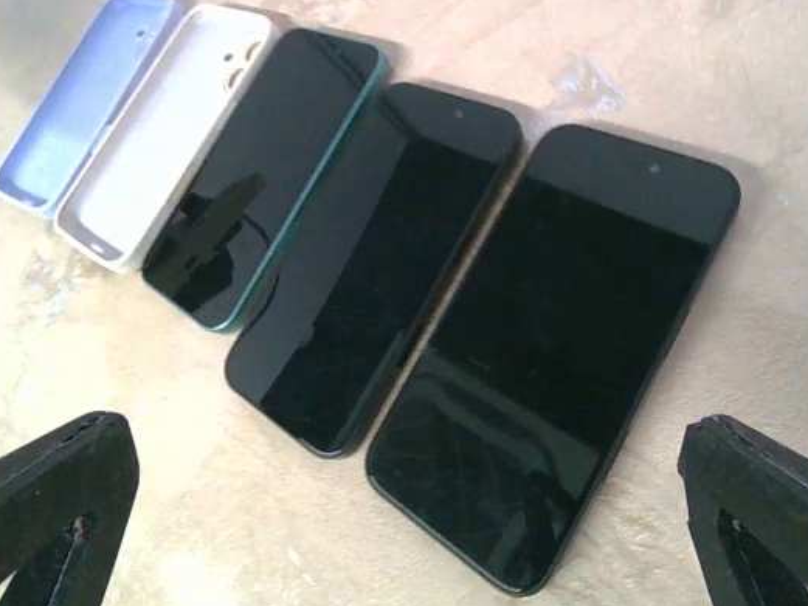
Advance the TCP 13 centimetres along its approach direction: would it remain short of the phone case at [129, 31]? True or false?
true
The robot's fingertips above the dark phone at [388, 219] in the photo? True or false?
false
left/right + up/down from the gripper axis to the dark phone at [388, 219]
left: 0.8 centimetres / down: 2.6 centimetres
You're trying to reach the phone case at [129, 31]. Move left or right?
left
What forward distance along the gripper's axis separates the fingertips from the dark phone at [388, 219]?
approximately 14.6 centimetres
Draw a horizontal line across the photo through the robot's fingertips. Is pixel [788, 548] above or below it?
below
